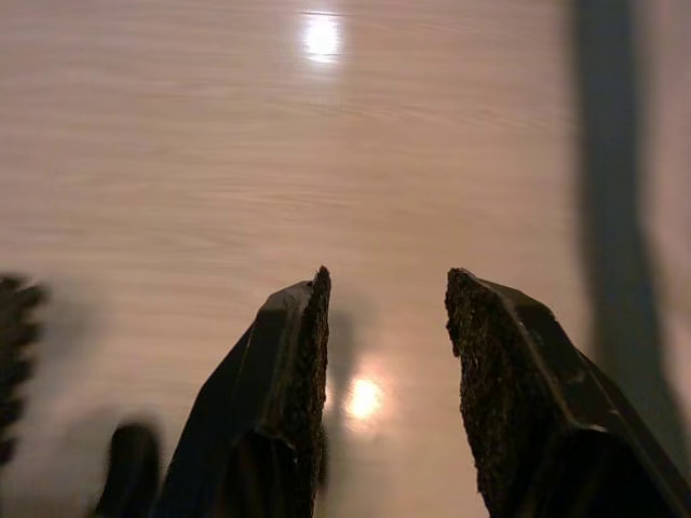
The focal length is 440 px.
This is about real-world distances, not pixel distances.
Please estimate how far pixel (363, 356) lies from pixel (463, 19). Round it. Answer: 65 centimetres
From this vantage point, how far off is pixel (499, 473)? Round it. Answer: 7 centimetres
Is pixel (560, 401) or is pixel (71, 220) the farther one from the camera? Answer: pixel (71, 220)
